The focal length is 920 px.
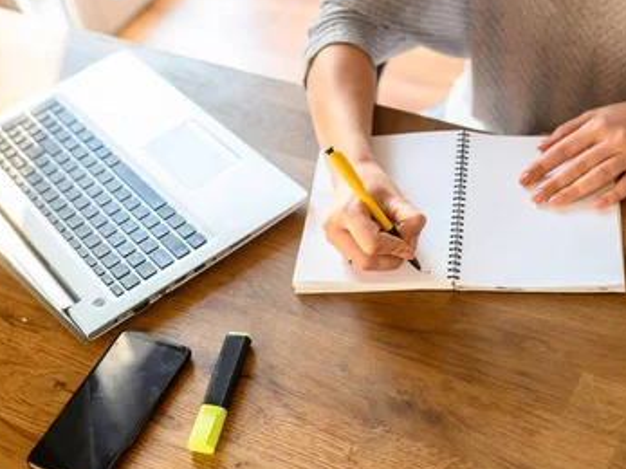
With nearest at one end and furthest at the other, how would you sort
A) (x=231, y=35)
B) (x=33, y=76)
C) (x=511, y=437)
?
(x=511, y=437)
(x=33, y=76)
(x=231, y=35)

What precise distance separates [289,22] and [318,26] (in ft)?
4.82

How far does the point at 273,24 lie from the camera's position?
8.30 feet

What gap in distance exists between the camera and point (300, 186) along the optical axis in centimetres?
97

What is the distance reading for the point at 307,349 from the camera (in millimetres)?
846

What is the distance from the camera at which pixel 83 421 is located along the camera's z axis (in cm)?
82

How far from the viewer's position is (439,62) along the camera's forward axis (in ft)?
7.70

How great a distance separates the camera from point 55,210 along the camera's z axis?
0.99 m

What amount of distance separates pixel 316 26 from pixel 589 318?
492mm

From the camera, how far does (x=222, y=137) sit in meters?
1.03

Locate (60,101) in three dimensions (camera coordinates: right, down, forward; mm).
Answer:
(-309, -162, 1113)

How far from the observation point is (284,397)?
0.82 m

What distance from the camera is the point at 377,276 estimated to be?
87 centimetres

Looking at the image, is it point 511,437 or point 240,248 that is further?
point 240,248

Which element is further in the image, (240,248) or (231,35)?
(231,35)

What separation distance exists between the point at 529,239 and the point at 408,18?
40 cm

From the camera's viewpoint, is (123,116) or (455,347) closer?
(455,347)

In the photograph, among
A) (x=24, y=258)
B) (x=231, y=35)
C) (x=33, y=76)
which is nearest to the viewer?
(x=24, y=258)

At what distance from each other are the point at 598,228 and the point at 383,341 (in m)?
0.23

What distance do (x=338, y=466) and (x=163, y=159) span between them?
42 centimetres

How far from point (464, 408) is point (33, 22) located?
32.5 inches

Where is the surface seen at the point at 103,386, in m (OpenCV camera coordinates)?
(-0.19, 0.14, 0.84)

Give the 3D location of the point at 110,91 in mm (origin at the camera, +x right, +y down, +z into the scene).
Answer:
(-246, -175, 1112)
